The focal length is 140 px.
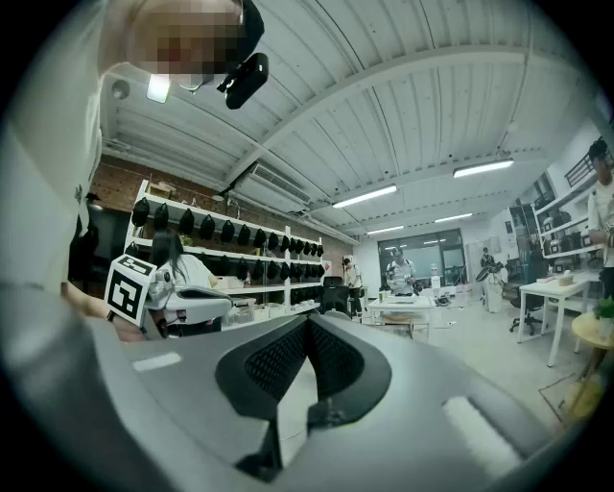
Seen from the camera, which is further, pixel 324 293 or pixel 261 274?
pixel 324 293

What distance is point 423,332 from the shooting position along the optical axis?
1.976 metres

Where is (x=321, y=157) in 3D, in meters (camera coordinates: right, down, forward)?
(0.192, -1.315, 2.003)

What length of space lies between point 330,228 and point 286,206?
1.695 metres

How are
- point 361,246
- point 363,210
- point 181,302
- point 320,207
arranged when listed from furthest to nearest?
point 361,246 > point 363,210 > point 320,207 > point 181,302

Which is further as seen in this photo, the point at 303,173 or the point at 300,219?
the point at 300,219

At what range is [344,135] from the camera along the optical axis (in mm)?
1596

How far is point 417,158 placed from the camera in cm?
179.8

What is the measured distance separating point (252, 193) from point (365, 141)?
1.978 m

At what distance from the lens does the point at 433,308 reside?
1.222 metres

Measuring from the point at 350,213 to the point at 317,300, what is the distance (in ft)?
8.512

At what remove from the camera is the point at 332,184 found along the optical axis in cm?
271.3

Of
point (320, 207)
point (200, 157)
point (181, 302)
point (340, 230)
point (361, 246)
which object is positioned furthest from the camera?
point (361, 246)

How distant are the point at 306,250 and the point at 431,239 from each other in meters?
4.887

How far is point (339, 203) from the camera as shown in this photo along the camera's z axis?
264.7cm

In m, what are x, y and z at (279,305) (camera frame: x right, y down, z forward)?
(-0.444, 0.922, 2.055)

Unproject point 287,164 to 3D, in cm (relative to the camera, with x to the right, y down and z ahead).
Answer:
(-31.1, -111.9, 189.3)

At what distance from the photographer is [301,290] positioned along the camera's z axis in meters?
2.408

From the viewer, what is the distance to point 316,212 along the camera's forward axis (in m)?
4.079

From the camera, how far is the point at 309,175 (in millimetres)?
2443

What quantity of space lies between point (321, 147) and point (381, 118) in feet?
2.837

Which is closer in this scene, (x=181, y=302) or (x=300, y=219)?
(x=181, y=302)

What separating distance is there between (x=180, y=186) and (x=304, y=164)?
6.427ft
